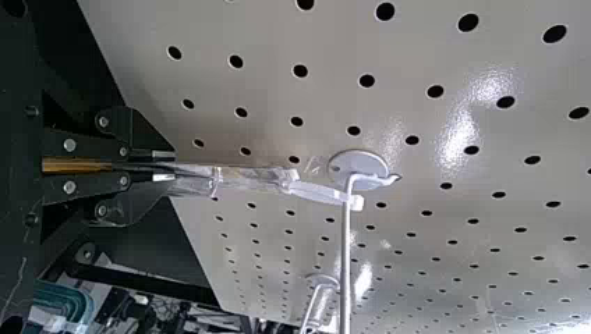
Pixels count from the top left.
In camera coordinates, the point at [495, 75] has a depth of 11.8 cm.
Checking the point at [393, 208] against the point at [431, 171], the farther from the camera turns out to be the point at [393, 208].
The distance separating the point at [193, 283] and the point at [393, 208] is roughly 43.1 cm.
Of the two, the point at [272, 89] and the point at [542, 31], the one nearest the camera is the point at [542, 31].
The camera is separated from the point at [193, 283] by 50.9 cm.
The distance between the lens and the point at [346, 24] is 11.4 cm.
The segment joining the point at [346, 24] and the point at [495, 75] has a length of 6.2 cm.
